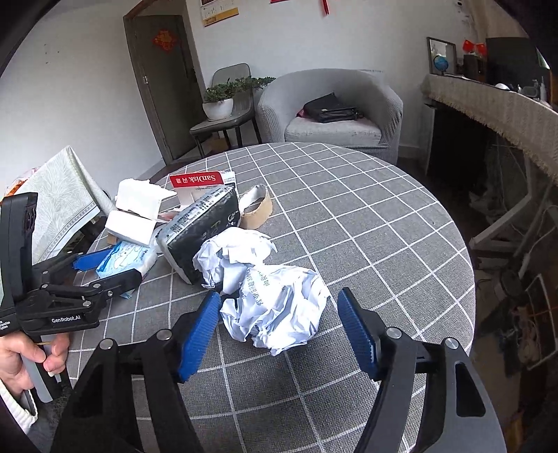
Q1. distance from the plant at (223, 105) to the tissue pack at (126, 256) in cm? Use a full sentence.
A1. The actual distance between the plant at (223, 105) and the tissue pack at (126, 256) is close to 140.1 cm.

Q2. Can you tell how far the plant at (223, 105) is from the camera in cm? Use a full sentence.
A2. As far as I can tell, the plant at (223, 105) is 123.2 cm from the camera.

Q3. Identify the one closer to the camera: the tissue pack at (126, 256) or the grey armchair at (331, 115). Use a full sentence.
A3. The nearer to the camera, of the tissue pack at (126, 256) and the grey armchair at (331, 115), is the tissue pack.

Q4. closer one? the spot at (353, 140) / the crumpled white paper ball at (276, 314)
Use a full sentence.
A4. From the camera's viewpoint, the closer of the spot at (353, 140) and the crumpled white paper ball at (276, 314) is the crumpled white paper ball at (276, 314).

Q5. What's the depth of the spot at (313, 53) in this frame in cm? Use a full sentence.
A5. In camera coordinates, the spot at (313, 53) has a depth of 107.8 cm.

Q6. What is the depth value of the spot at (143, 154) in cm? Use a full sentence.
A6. The spot at (143, 154) has a depth from the camera of 189.8 cm.

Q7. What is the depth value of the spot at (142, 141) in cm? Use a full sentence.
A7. The spot at (142, 141) has a depth from the camera of 182.8 cm.

